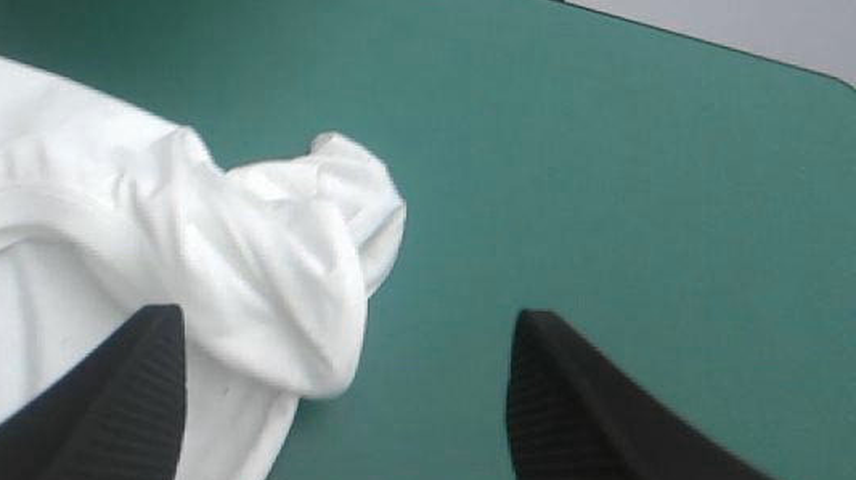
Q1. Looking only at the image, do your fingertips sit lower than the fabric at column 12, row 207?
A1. yes

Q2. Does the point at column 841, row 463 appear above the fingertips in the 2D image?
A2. no

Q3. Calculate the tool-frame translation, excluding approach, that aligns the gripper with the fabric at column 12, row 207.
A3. 15.7cm to the left, then 8.3cm down

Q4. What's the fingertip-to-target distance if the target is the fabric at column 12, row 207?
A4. 29.9cm

